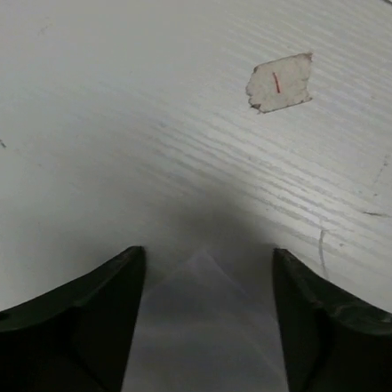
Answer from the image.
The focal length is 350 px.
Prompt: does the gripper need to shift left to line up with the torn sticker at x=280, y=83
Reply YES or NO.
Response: NO

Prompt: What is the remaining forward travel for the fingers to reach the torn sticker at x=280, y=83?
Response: 2.2 in

